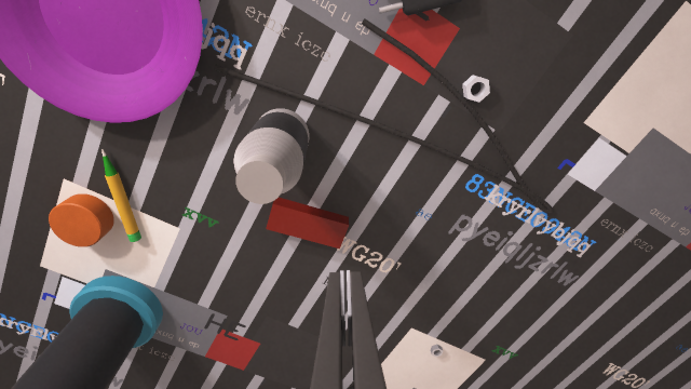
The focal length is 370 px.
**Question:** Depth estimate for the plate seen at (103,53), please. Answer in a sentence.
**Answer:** The depth of the plate seen at (103,53) is 297 mm.

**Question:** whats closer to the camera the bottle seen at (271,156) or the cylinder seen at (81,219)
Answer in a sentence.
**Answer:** Looking at the bottle seen at (271,156) and the cylinder seen at (81,219), what sits nearer the lens is the bottle.

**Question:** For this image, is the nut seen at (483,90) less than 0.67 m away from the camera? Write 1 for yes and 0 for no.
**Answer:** 1

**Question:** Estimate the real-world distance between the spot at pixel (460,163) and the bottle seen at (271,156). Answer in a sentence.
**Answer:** The spot at pixel (460,163) and the bottle seen at (271,156) are 192 mm apart.

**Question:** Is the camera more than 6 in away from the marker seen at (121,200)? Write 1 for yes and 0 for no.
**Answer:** 1

